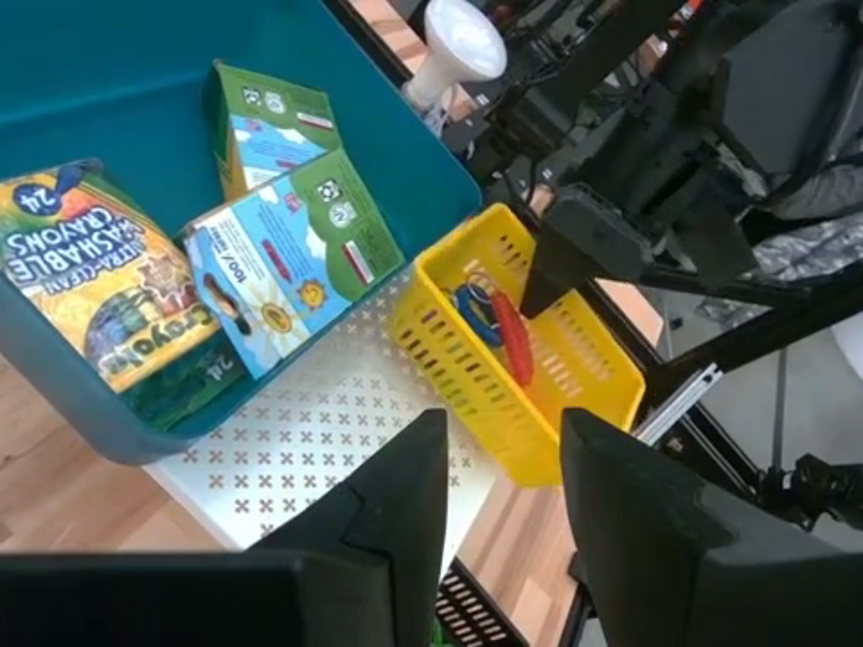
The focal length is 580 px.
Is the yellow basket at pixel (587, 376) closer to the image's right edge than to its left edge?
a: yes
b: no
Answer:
a
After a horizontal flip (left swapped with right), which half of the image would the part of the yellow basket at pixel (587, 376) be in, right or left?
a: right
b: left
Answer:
b
